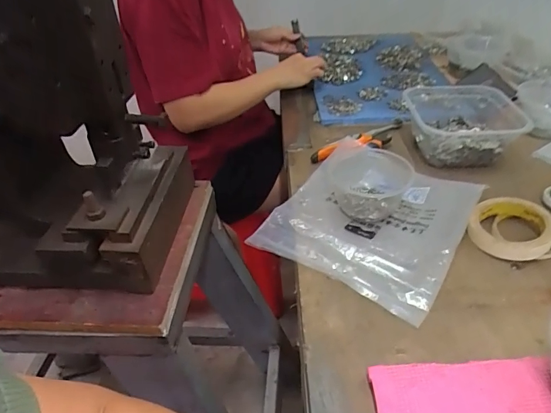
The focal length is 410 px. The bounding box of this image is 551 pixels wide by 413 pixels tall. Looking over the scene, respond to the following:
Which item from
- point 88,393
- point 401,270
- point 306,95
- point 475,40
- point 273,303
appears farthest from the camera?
point 273,303

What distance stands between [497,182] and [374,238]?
0.28 metres

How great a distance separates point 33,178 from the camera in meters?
0.51

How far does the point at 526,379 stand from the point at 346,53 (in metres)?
0.87

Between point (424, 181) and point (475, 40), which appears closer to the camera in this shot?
point (424, 181)

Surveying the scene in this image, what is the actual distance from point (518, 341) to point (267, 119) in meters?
0.77

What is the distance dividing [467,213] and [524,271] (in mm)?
97

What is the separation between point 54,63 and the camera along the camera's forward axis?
39.2 cm

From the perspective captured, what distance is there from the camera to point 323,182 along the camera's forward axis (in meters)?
0.60

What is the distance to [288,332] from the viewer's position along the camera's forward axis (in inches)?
49.12

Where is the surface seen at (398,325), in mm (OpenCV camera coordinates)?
(131, 127, 429)

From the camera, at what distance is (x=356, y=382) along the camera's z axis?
0.38 m

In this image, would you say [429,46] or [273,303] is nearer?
[429,46]

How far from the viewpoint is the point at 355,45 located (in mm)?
1073

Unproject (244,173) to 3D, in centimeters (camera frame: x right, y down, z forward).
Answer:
(-7.6, -8.3, 104.6)

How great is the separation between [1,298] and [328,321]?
1.359 ft

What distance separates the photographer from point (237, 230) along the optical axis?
106.7cm

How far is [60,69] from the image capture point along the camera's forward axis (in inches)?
15.76

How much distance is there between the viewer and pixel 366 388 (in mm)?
375

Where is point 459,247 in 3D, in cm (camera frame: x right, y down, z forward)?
(23.0, 5.1, 50.1)

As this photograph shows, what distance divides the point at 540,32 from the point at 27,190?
3.530 feet

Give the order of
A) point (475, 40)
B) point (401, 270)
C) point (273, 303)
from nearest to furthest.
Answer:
point (401, 270), point (475, 40), point (273, 303)
